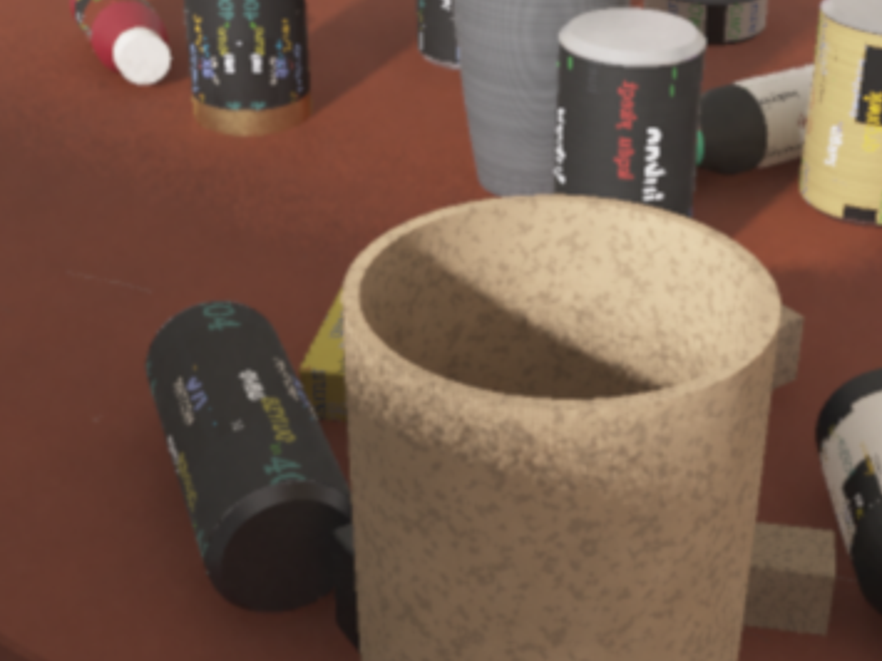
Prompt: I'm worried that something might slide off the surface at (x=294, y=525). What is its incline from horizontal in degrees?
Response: 90

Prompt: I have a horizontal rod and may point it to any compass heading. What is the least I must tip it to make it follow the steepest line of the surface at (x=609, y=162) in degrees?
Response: 90

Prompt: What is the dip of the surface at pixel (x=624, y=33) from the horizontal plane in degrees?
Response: 0

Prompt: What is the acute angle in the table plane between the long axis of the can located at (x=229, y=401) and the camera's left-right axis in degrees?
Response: 72

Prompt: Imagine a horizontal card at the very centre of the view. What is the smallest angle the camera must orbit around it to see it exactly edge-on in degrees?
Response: 31

